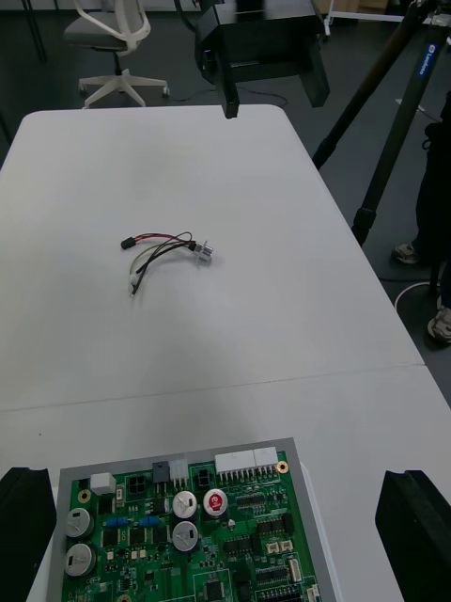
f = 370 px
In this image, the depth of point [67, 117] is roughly 99 cm.
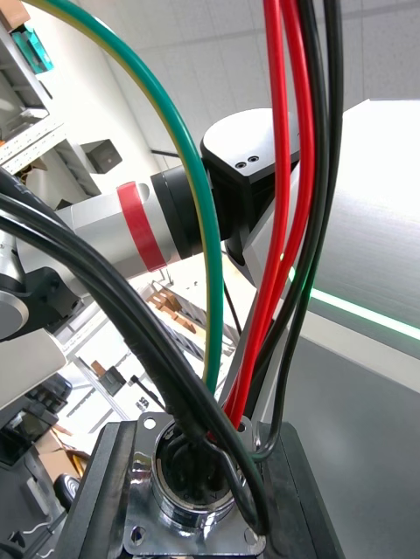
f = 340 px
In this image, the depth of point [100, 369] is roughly 285 cm.
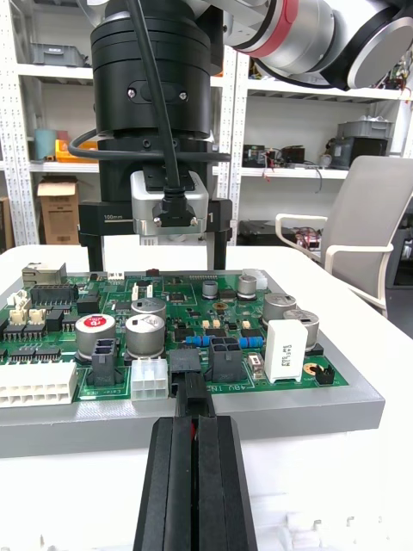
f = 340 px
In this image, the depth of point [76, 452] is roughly 12 cm.
